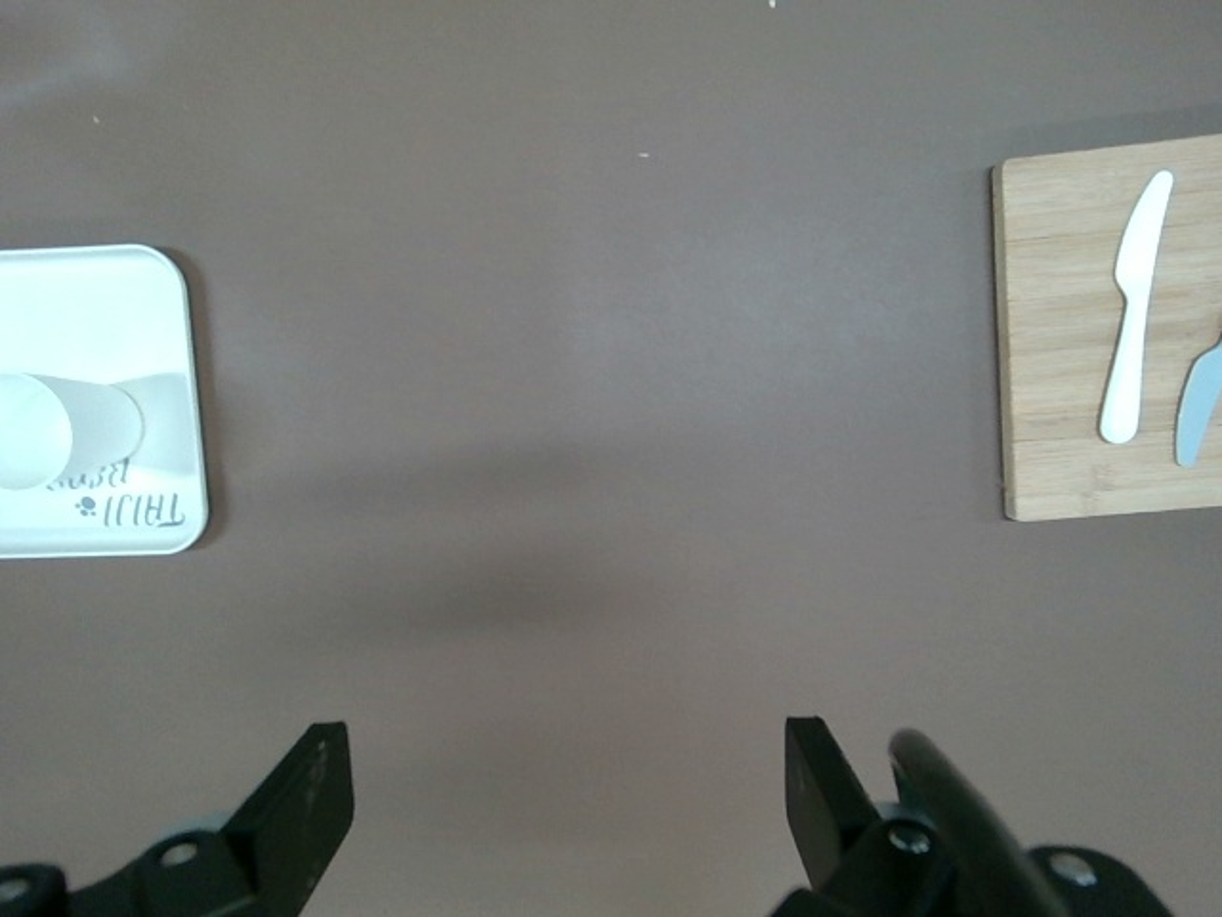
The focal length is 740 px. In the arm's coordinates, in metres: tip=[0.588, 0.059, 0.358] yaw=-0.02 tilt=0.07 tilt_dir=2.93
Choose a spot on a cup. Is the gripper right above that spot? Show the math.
Cup: pixel (65, 428)
Where the gripper would land: (631, 493)
Gap right in the image ≈ -0.345 m
Gap up in the image ≈ 0.055 m
Image right, in the arm's axes = (cos(yaw), sin(yaw)) = (cos(-0.02), sin(-0.02)) = (1.000, -0.020)
Image up, in the arm's axes = (-sin(yaw), cos(yaw)) = (0.020, 1.000)
Move = gap right × image right + gap up × image up = -0.345 × (1.000, -0.020) + 0.055 × (0.020, 1.000) = (-0.344, 0.062) m
Goal = tip + move = (0.588, 0.059) + (-0.344, 0.062) = (0.244, 0.121) m
Distance to move = √((-0.344)² + 0.062²) = 0.350 m
Lined up (within 0.02 m)? 0.350 ≥ 0.02, so no
